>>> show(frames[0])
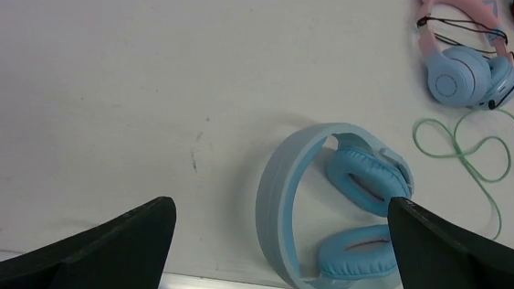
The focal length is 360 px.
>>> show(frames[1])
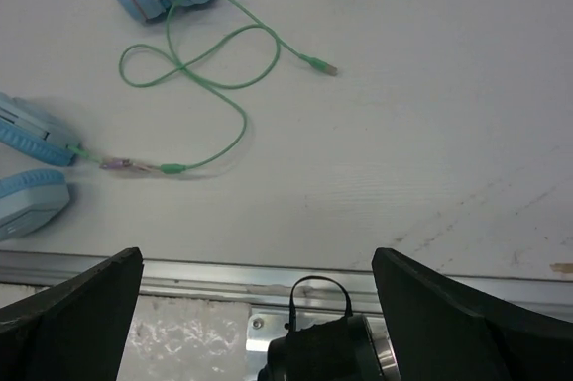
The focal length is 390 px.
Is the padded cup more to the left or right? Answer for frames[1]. Left
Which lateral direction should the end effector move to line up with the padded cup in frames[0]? Right
